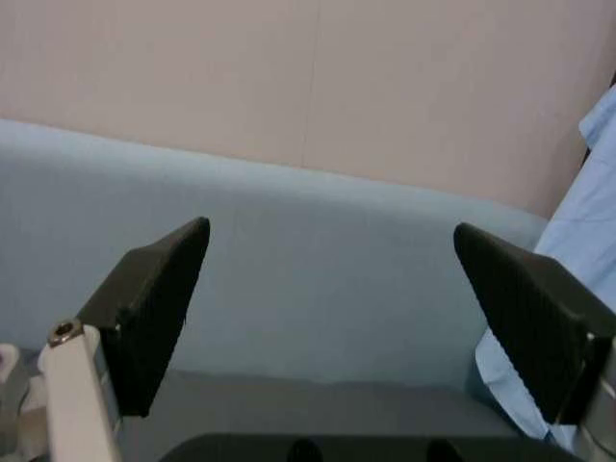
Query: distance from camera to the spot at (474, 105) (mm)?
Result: 753 mm.
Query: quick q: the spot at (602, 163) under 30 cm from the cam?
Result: no
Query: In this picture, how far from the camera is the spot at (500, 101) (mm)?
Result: It's roughly 755 mm from the lens.
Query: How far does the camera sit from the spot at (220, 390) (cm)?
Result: 73.1 cm from the camera.
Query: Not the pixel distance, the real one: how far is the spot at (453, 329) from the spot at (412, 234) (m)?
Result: My estimate is 0.223 m.
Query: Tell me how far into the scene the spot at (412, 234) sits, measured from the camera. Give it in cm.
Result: 72.8 cm from the camera.
